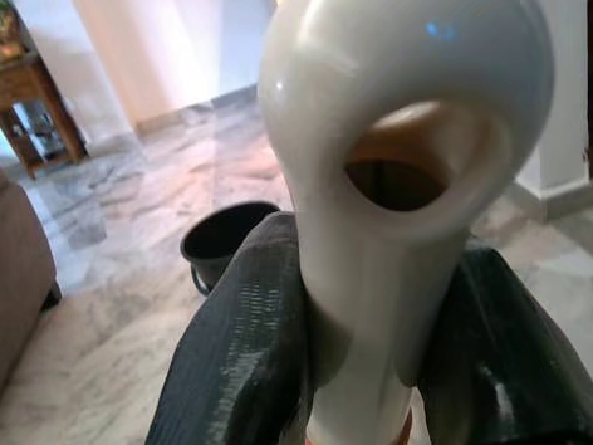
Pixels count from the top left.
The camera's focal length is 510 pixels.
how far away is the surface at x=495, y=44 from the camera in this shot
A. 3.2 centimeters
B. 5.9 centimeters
B.
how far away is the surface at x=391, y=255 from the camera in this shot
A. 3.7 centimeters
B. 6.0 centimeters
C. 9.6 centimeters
B.
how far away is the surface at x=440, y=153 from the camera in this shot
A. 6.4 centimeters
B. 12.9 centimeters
A.
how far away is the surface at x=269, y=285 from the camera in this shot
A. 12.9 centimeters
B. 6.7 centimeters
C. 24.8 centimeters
B.
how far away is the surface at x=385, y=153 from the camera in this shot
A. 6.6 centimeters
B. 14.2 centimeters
A.
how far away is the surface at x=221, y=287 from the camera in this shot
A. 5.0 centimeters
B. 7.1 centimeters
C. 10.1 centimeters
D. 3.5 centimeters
B.
